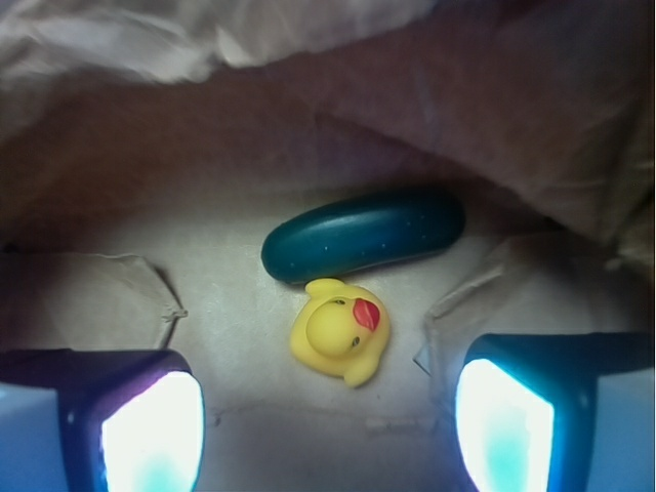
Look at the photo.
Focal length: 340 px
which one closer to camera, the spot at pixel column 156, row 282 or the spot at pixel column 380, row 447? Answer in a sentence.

The nearer one is the spot at pixel column 380, row 447.

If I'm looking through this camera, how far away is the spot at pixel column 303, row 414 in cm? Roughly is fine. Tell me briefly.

Estimated at 12 centimetres.

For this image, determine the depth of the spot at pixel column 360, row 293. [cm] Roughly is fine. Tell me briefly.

Maybe 12 centimetres.

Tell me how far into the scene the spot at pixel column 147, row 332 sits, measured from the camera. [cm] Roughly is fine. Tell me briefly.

Approximately 14 centimetres.

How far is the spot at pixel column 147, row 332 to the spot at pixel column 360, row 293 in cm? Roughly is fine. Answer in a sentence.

I get 9 centimetres.

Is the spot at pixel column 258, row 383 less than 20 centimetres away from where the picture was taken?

Yes

